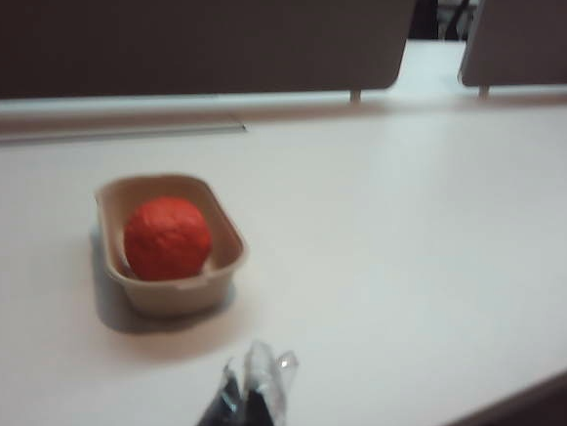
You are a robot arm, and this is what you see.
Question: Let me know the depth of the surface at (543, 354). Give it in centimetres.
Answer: It's 37.6 centimetres away.

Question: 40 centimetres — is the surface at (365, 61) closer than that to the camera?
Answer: No.

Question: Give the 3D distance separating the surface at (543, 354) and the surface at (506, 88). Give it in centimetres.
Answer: About 110.9 centimetres.

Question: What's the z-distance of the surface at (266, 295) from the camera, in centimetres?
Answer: It's 40.5 centimetres away.

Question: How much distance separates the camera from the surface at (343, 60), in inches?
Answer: Somewhere near 36.9 inches.

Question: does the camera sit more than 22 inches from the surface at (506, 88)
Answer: Yes.

